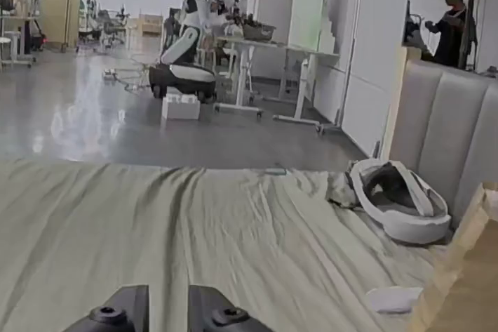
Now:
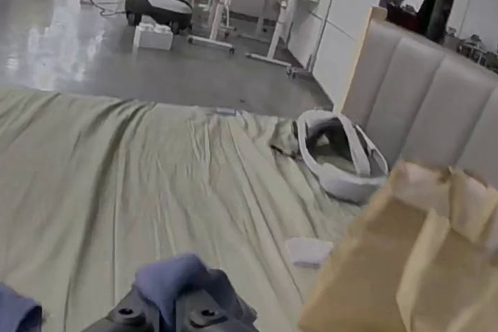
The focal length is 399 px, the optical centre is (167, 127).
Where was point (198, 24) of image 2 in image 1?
[223, 92]
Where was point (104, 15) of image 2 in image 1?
[129, 89]
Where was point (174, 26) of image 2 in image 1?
[200, 95]
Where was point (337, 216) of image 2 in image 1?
[408, 260]
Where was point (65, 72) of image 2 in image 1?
[92, 147]
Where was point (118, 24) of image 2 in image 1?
[144, 97]
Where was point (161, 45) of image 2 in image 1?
[189, 115]
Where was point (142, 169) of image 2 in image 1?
[208, 234]
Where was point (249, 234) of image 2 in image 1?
[328, 289]
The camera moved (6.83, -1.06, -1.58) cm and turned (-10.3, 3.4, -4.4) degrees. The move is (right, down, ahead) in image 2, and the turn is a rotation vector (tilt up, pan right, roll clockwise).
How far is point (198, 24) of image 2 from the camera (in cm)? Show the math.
Match in image 1: (223, 92)
Lens distortion: small
Without the rotation = (223, 92) rotated by (10.3, -3.4, 4.4) degrees = (206, 22)
Shift in x = 206 − 198 = 8 px, too small to triangulate
Depth by eye ≈ 449.8 cm
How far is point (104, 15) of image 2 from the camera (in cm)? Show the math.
Match in image 1: (129, 89)
Lens distortion: small
Without the rotation = (129, 89) rotated by (10.3, -3.4, 4.4) degrees = (109, 10)
Shift in x = 109 − 104 = 5 px, too small to triangulate
Depth by eye ≈ 451.9 cm
